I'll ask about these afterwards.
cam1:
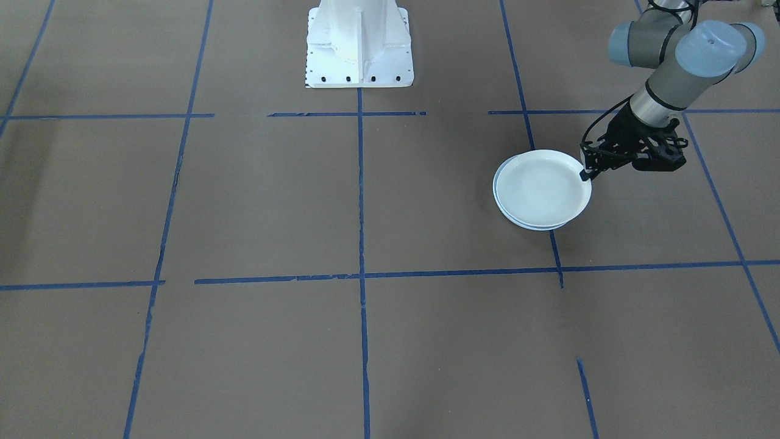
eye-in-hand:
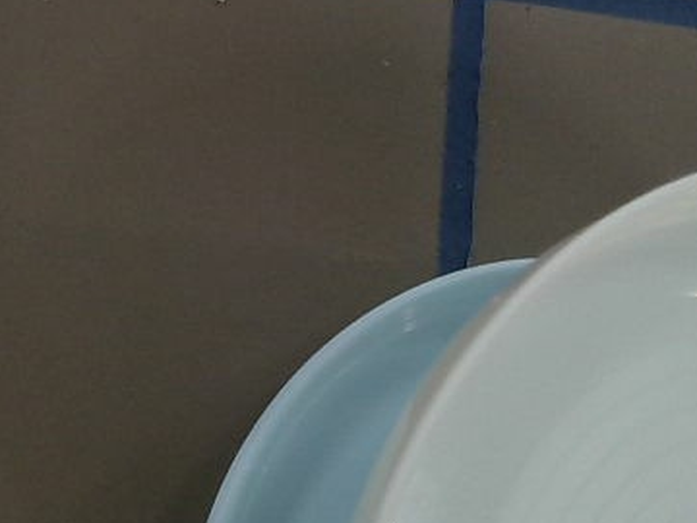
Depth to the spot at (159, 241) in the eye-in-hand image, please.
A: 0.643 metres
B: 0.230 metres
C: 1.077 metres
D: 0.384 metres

B

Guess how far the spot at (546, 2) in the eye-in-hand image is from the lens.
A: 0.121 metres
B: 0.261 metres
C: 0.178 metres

B

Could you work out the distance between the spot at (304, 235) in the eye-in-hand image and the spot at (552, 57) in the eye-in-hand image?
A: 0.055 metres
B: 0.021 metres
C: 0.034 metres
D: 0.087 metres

D

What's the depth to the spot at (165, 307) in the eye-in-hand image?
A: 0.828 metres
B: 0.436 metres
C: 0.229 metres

C

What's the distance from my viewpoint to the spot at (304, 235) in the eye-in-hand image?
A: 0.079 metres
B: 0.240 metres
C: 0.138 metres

B

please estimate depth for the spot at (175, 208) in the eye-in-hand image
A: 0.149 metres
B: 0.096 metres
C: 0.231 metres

C

